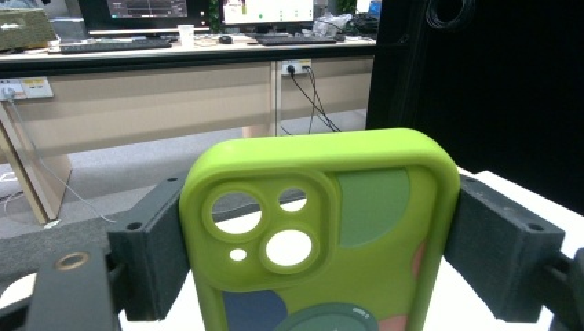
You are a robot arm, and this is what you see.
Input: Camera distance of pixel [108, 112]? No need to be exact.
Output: Around 138 centimetres.
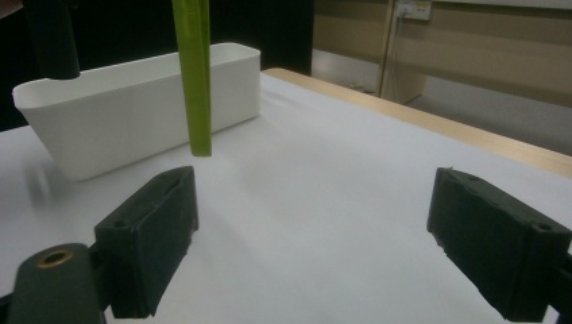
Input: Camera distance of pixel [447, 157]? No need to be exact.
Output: Around 35 centimetres.
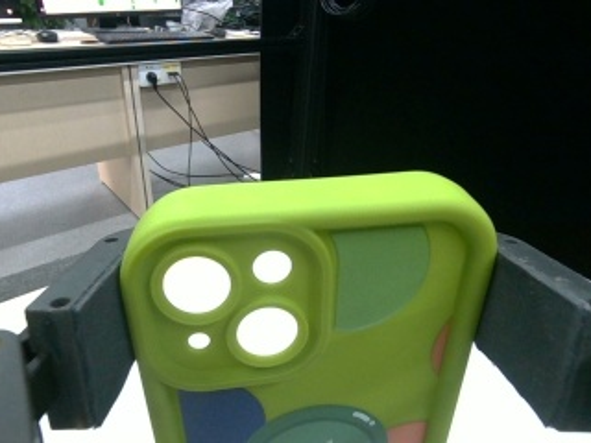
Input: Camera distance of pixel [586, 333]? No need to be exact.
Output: Around 7 centimetres.
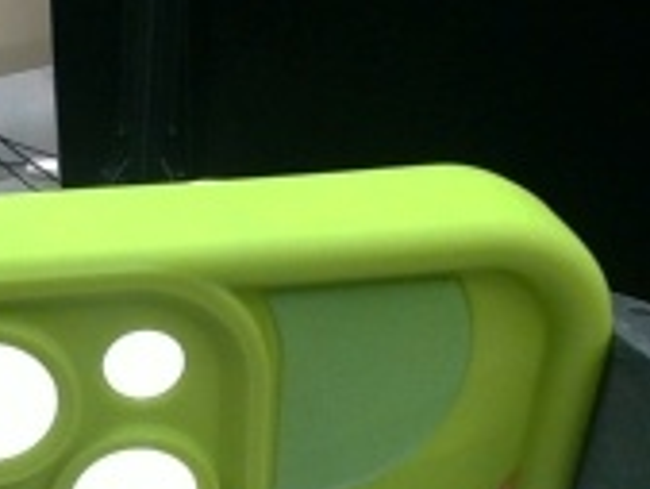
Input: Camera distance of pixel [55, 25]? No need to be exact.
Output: Around 131 centimetres.
